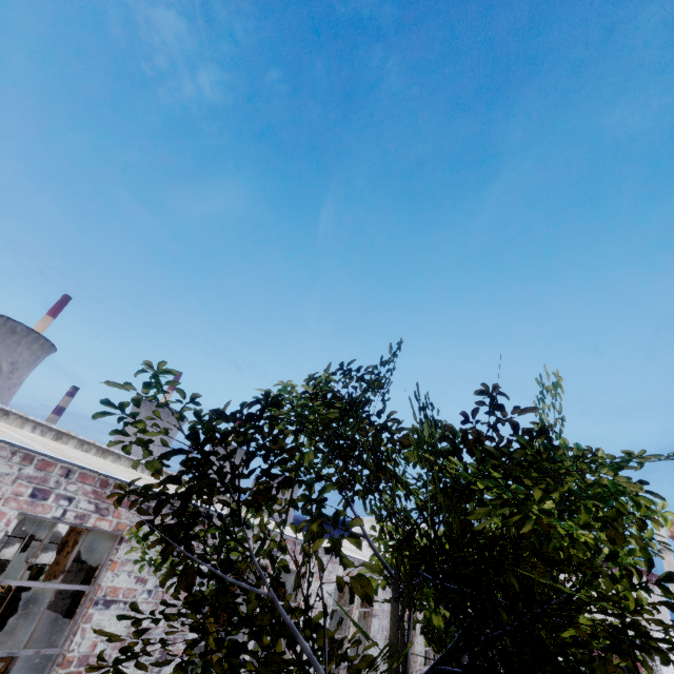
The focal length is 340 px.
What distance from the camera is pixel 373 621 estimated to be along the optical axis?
13570 millimetres

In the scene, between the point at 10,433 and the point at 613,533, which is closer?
the point at 613,533

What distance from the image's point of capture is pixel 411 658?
55.8 ft

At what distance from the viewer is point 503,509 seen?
2521 mm

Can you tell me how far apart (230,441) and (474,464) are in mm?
2653

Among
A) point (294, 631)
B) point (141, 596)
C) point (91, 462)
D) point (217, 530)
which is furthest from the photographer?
point (91, 462)

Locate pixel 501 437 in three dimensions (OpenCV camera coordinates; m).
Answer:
(1.77, 1.08, 3.62)

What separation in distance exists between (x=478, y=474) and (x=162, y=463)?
9.99 ft

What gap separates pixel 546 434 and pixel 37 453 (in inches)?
260

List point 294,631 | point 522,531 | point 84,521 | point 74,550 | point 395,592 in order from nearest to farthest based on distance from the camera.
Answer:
point 522,531 → point 294,631 → point 395,592 → point 84,521 → point 74,550

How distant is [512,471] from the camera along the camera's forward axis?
3.44 meters

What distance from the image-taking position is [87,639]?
5266mm

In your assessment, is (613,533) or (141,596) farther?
(141,596)

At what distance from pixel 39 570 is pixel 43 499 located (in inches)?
488

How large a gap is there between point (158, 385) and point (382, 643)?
56.8 ft

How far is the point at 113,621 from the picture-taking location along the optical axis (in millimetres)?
5590

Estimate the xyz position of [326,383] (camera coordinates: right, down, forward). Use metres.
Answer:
(-0.16, 0.77, 5.54)

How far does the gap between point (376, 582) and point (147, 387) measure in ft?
16.2

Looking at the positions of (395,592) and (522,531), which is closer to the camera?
(522,531)

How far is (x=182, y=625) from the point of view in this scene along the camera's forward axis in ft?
9.04

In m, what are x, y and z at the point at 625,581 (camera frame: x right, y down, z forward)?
(2.73, 2.32, 3.19)

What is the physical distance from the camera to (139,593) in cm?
598

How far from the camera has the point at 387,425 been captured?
552cm
